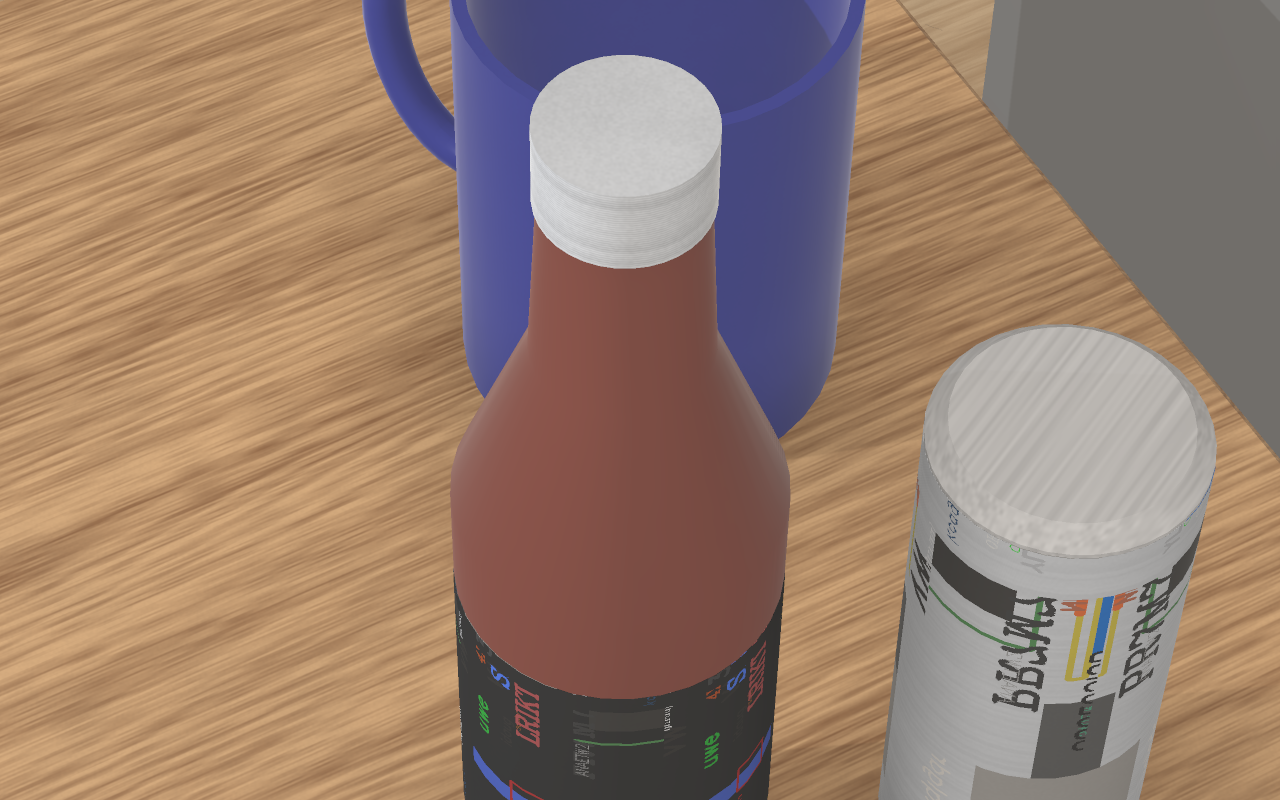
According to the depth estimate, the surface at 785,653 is 77.4 cm from the camera.
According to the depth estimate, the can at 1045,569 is 63.5 cm from the camera.
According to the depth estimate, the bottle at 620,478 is 59.5 cm from the camera.
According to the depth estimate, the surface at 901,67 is 88.3 cm from the camera.
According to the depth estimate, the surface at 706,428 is 59.7 cm from the camera.
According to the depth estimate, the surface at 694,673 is 62.8 cm from the camera.
